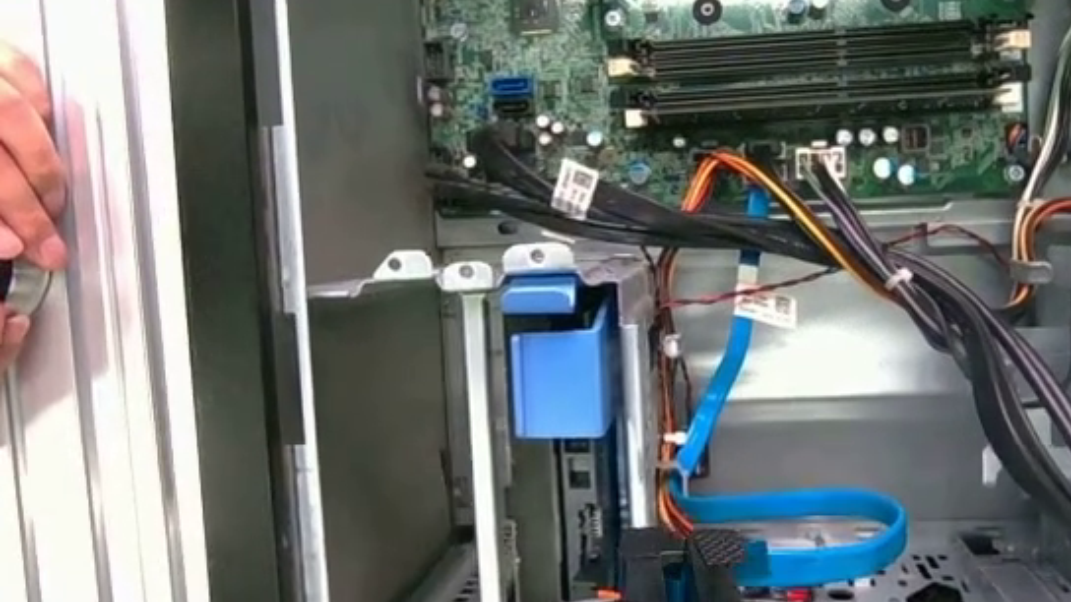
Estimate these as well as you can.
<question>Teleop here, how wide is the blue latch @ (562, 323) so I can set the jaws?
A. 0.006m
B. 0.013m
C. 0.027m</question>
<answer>C.</answer>
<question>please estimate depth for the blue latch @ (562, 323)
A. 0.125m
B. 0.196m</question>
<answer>B.</answer>
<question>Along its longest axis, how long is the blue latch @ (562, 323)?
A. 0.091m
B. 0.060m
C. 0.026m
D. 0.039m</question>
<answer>D.</answer>
